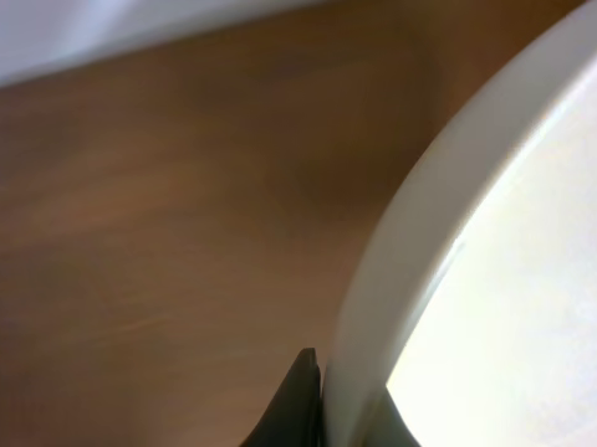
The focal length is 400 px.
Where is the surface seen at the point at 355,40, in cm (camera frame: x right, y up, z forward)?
(5.2, 16.6, 36.2)

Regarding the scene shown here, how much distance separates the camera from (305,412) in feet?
0.223

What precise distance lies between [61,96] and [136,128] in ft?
0.267

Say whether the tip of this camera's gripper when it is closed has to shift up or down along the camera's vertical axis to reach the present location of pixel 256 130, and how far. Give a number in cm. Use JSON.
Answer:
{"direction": "up", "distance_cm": 11.8}

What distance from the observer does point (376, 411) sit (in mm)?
61

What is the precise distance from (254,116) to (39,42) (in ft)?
0.613

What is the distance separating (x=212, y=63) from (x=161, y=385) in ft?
0.950

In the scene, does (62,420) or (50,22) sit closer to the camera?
(50,22)

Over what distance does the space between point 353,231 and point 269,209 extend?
0.076 metres

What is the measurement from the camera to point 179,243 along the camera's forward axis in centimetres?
36.2

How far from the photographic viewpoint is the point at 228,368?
347 mm

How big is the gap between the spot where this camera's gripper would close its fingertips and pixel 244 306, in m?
0.263

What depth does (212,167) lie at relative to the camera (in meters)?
0.366

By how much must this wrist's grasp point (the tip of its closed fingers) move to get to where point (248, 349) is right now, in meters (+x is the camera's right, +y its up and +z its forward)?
(-0.048, -0.073, 0.252)

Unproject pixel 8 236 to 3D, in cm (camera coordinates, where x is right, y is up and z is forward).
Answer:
(-26.4, -1.2, 38.2)

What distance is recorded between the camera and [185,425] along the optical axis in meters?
0.346

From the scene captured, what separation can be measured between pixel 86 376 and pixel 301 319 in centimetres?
19.5

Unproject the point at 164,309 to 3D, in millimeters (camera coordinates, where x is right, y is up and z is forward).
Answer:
(-116, -75, 358)

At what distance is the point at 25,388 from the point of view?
1.201 ft

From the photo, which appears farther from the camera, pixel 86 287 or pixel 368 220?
pixel 86 287

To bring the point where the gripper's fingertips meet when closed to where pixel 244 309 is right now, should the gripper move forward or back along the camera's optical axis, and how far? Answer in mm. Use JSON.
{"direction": "forward", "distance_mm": 255}

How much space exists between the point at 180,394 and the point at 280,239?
157 mm

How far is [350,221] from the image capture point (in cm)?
34.6

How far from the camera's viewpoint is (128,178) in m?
0.374

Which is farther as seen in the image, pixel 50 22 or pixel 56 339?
pixel 56 339
